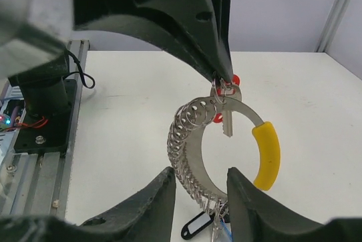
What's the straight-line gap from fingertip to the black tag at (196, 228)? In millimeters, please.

189 millimeters

